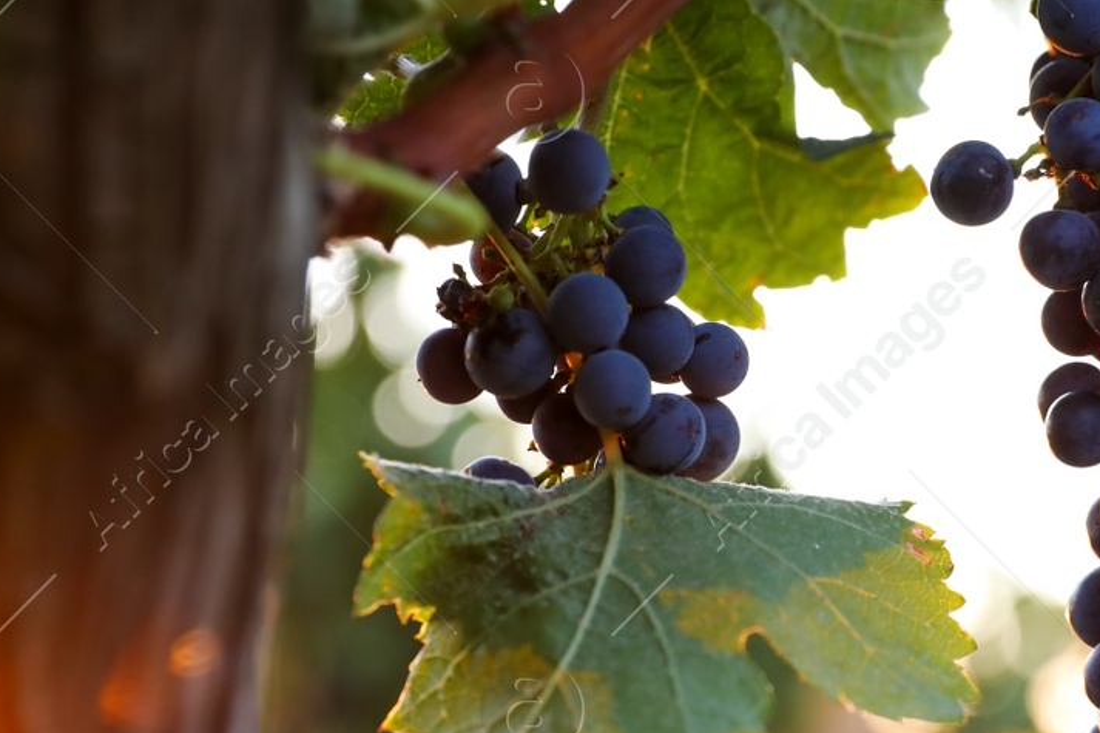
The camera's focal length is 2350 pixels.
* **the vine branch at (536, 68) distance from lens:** 32.0 cm
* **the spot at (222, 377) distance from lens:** 25.2 cm
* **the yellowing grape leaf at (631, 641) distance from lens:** 37.1 cm
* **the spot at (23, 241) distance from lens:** 23.9 cm
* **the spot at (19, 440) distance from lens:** 24.5 cm
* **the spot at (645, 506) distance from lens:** 39.4 cm
